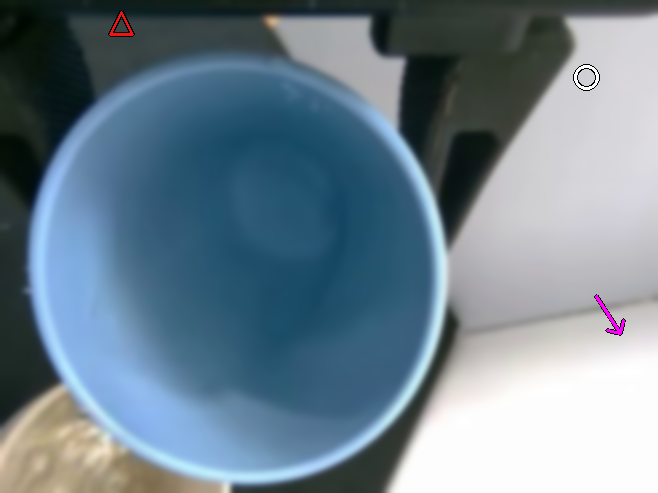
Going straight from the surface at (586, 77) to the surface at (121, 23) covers 0.363 m.
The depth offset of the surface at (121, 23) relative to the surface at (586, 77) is -0.065 m.
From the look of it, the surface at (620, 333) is 0.411 m from the camera.
